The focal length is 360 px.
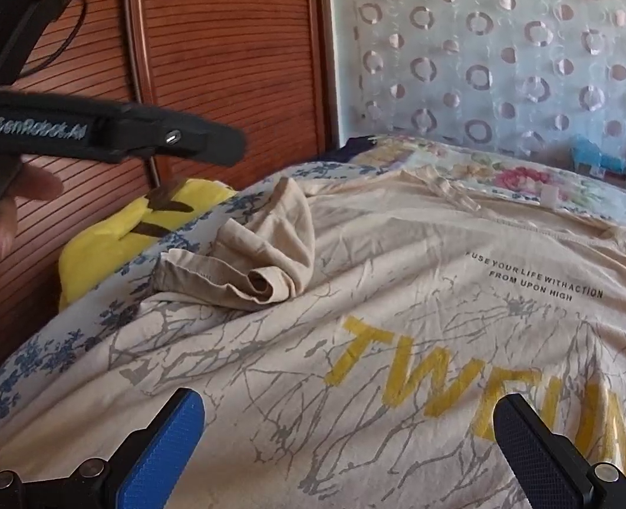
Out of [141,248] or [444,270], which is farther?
[141,248]

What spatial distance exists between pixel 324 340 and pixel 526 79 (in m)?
1.94

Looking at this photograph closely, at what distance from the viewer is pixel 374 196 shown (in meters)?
0.34

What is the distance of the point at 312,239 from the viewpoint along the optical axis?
0.915 ft

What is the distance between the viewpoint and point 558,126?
59.01 inches

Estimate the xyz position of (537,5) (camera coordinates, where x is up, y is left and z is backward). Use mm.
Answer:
(1296, -1059, -1241)

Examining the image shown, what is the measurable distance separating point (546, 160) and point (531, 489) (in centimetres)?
203.8

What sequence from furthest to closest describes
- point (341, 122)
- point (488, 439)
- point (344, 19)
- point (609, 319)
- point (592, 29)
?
point (341, 122)
point (344, 19)
point (592, 29)
point (609, 319)
point (488, 439)

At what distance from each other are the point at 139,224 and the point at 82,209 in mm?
237

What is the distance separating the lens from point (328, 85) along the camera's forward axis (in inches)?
48.54

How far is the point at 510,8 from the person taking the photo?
1.33 m

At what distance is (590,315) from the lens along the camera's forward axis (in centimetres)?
17.7

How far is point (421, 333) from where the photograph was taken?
0.621 feet

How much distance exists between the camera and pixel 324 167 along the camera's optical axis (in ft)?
1.46

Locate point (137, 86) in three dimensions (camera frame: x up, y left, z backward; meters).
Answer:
(0.377, 0.394, -0.678)

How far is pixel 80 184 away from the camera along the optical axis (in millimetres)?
652

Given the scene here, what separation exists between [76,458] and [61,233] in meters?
0.67

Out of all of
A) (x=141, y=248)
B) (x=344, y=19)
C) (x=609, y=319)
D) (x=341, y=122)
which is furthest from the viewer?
(x=341, y=122)

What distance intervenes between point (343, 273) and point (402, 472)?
138 mm

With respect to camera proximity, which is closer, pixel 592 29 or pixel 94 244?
pixel 94 244

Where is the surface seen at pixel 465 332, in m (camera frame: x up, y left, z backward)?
(-0.042, -0.084, -0.185)

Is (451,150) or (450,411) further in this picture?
(451,150)

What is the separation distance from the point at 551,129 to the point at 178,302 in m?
1.99
